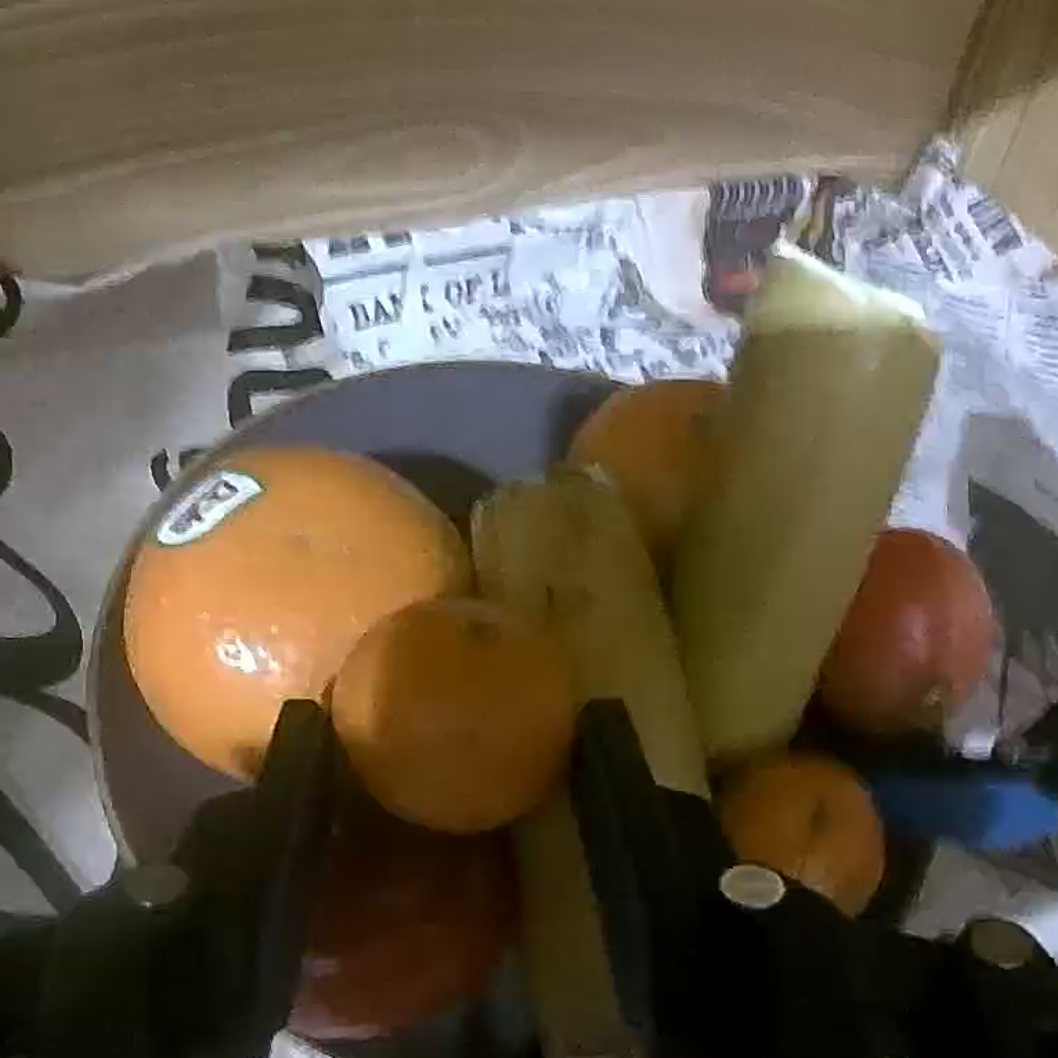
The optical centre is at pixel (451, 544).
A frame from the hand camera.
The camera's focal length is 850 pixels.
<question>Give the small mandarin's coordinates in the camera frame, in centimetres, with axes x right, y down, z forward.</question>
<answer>(0.0, 2.5, 10.4)</answer>
